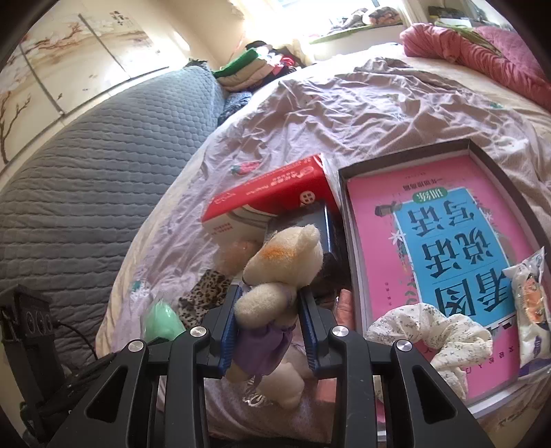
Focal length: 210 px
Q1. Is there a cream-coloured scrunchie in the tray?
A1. Yes, there is

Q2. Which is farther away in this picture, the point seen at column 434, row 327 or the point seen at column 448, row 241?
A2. The point seen at column 448, row 241.

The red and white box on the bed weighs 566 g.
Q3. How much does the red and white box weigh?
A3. The red and white box weighs 566 g.

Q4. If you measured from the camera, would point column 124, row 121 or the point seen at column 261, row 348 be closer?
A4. The point seen at column 261, row 348 is closer.

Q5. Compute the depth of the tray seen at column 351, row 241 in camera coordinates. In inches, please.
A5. Looks like 7.8 inches.

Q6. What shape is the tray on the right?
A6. Rectangular with rounded corners

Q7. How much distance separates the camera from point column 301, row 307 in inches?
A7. It's 3.8 inches away.

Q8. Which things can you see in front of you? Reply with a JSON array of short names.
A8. ["gripper", "bed", "patterned bedsheet", "grey pillow", "tray", "red and white box", "scrunchies", "green mesh item", "folded clothes", "plastic packet"]

